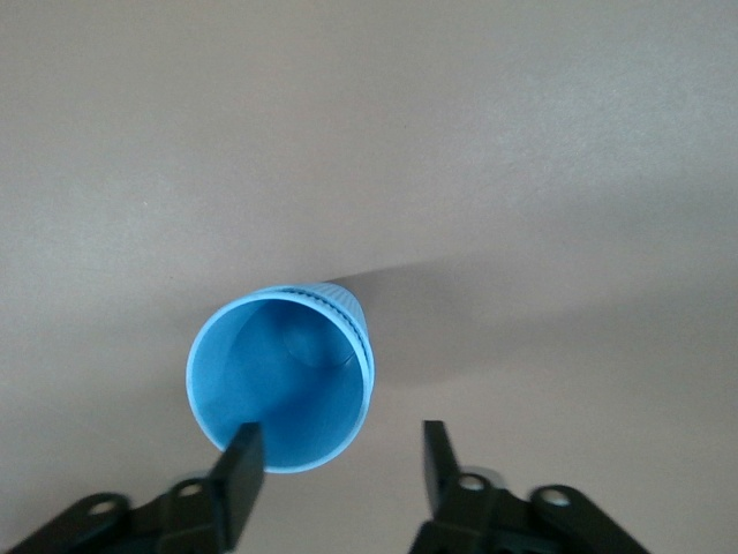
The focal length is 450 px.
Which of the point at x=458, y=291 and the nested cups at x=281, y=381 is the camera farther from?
point at x=458, y=291
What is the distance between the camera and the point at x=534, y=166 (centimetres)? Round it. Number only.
29
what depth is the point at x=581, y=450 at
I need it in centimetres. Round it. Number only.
32
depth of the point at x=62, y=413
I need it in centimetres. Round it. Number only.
35
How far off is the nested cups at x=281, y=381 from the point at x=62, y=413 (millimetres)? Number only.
215
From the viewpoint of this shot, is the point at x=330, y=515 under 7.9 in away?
no
